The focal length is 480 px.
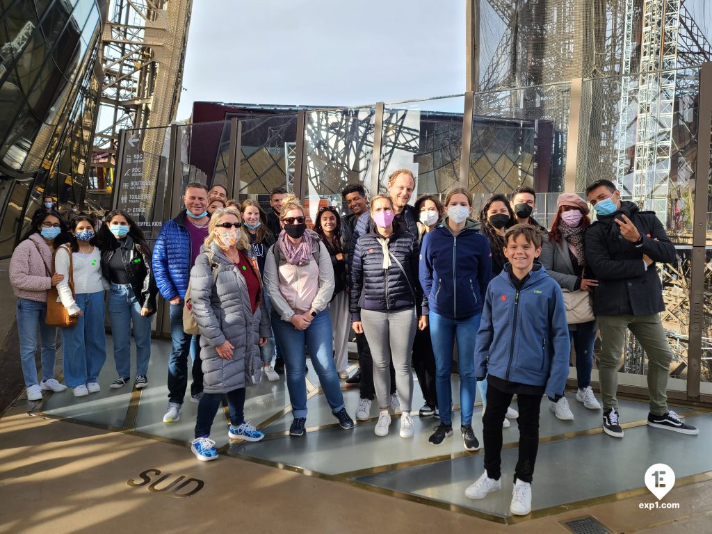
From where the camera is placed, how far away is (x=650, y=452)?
3381mm

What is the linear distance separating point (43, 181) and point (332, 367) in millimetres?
15685

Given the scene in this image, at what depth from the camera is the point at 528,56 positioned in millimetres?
12320

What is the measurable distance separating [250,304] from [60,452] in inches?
68.1

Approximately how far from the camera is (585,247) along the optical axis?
383 cm

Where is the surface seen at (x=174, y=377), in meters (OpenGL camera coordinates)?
(-1.56, -0.96, -4.13)

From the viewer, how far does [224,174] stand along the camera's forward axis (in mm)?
6480

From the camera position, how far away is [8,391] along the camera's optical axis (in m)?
4.76

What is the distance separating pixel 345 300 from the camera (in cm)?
471

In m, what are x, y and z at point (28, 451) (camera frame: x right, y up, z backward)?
(-2.37, -1.34, -3.46)

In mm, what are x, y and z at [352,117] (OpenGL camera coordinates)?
(-47, 1820, -5832)

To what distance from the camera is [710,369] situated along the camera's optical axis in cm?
448

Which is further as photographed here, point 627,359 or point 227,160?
point 227,160

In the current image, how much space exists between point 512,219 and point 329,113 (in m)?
2.98

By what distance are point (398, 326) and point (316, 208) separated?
2.73 m

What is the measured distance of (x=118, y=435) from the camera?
12.4ft

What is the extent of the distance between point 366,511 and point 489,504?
28.4 inches

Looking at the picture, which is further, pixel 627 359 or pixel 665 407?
pixel 627 359

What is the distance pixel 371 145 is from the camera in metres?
5.70

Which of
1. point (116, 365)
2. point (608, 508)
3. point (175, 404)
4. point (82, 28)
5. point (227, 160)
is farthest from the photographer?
point (82, 28)

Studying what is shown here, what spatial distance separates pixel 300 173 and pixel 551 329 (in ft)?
13.4

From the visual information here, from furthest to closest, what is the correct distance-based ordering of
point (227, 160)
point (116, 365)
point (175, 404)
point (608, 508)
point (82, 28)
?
point (82, 28) > point (227, 160) > point (116, 365) > point (175, 404) > point (608, 508)

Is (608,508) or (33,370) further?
(33,370)
